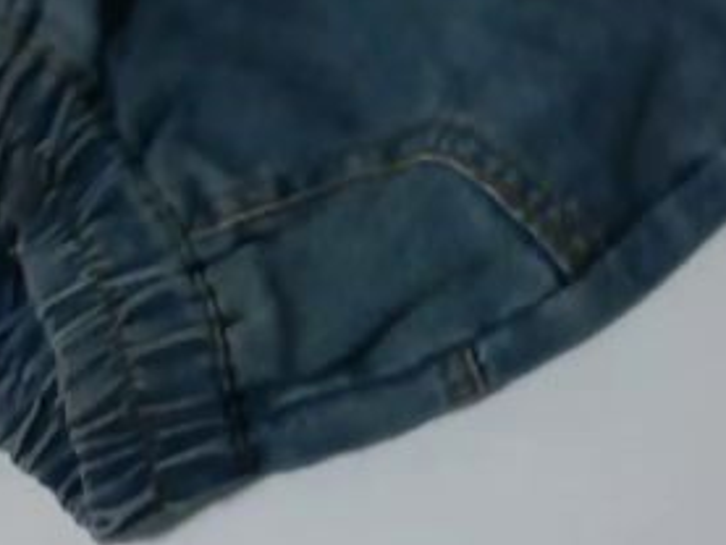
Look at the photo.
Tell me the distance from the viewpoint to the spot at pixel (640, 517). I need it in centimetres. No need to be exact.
I'd estimate 34 cm.
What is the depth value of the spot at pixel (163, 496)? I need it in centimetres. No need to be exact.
35 cm.
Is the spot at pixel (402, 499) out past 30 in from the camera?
Nope
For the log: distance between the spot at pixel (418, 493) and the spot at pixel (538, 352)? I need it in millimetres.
It's about 42 mm.
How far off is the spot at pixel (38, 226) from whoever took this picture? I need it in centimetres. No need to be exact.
Maybe 36 cm.
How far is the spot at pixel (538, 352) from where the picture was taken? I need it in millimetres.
The camera is 354 mm from the spot at pixel (538, 352).
